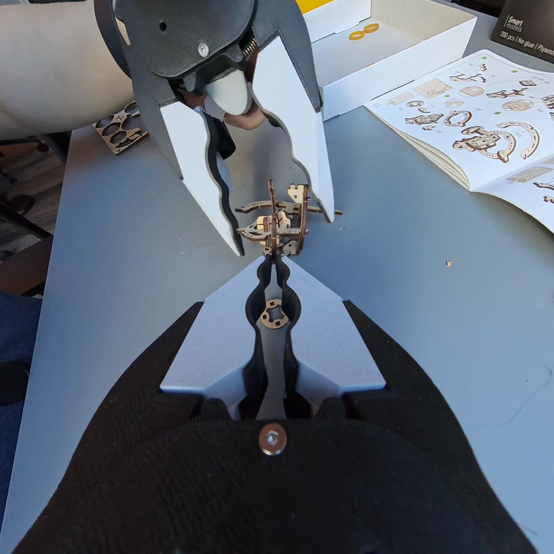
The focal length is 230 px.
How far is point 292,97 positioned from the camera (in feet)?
0.428

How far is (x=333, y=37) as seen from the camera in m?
0.340

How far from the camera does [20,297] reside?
0.241m

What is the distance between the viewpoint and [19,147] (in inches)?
79.00

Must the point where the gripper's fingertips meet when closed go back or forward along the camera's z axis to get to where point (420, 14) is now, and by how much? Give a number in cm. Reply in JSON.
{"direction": "forward", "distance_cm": 12.4}

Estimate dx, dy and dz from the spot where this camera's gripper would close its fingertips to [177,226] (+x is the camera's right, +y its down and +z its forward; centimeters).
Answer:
(-9.7, -3.6, 7.7)

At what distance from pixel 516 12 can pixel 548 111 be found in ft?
0.463

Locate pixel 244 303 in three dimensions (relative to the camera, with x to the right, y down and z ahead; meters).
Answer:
(-0.013, 0.011, 0.095)

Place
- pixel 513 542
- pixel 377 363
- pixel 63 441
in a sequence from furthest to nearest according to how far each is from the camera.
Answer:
1. pixel 63 441
2. pixel 377 363
3. pixel 513 542

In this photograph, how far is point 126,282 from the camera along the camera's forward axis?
0.211m

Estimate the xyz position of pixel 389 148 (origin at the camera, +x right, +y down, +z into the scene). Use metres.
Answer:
(0.106, -0.121, 0.220)

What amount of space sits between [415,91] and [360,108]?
0.186ft

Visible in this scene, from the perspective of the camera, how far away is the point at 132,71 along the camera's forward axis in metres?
0.134

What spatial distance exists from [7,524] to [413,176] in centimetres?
37.4

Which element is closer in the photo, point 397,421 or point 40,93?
point 397,421

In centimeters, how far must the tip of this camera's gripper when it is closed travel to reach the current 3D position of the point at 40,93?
29.4

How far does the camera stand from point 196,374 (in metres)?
0.068

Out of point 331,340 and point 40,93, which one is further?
point 40,93

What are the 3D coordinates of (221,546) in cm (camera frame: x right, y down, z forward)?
(-0.9, 4.3, 3.7)

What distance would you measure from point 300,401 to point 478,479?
103 millimetres

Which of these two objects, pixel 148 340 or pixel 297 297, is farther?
pixel 148 340

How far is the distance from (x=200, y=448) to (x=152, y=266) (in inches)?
7.78

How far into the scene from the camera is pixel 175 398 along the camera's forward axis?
0.062 metres

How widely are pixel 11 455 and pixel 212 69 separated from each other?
290 mm

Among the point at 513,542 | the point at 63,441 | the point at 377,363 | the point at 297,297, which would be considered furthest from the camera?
the point at 63,441

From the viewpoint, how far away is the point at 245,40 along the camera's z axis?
0.128 meters

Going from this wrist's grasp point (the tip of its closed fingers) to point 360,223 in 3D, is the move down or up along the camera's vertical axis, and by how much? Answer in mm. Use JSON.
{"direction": "up", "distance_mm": 31}
